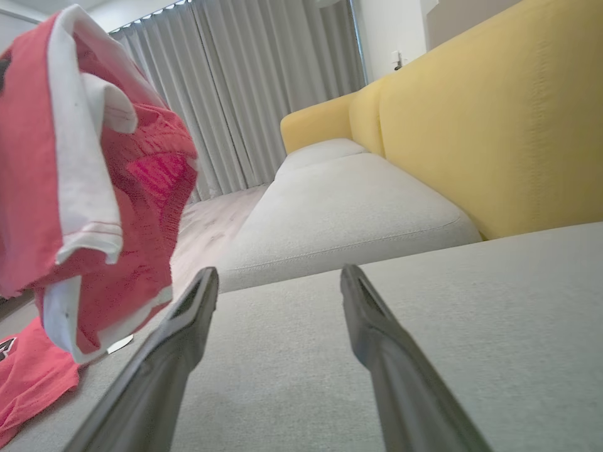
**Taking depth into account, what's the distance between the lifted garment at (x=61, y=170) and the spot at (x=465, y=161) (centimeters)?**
74.4 cm

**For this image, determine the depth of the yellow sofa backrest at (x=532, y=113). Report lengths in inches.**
19.8 in

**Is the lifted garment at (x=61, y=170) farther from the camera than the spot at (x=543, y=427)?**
no

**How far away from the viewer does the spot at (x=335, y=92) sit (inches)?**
136.8 in

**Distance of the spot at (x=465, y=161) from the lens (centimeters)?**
70.9 cm

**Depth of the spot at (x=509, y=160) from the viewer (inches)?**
22.0 in

